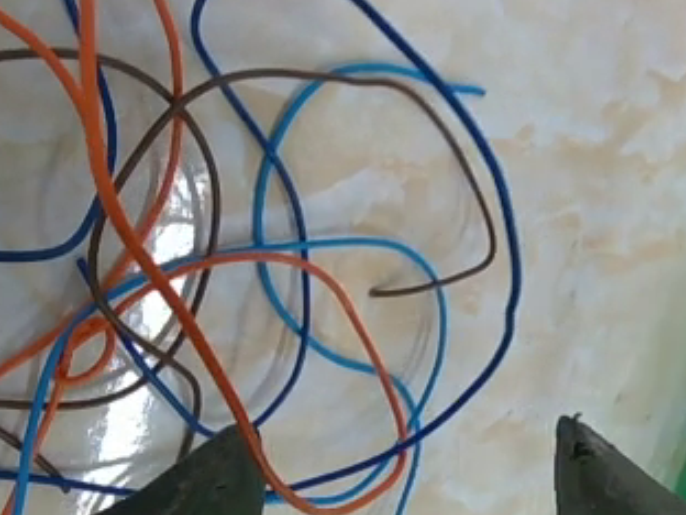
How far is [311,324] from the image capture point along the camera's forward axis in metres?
0.22

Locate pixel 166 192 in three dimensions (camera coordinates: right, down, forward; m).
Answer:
(-0.039, -0.014, 0.195)

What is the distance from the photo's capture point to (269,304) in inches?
8.50

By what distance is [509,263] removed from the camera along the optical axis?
261mm

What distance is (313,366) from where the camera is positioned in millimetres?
227

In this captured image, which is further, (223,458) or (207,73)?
(207,73)

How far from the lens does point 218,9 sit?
19.4cm

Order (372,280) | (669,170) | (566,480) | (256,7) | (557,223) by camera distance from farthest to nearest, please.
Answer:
(669,170), (557,223), (372,280), (256,7), (566,480)

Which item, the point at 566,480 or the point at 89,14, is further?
the point at 89,14

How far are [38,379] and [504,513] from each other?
16.7cm

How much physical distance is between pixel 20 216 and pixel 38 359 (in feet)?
0.10

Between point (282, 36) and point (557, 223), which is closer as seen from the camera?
point (282, 36)

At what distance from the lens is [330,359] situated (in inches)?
9.06

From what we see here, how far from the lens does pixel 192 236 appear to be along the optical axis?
0.20 m

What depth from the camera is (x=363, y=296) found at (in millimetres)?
232

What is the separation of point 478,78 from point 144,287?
0.11m

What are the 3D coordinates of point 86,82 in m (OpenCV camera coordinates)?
(-0.051, -0.035, 0.179)

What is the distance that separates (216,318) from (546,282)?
0.12 meters

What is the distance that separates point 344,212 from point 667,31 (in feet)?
0.44

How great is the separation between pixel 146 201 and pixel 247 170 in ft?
0.08

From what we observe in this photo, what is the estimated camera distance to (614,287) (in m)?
0.29

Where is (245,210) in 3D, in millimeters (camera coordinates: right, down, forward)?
(-23, -11, 207)

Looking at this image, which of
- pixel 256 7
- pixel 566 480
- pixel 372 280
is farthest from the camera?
pixel 372 280
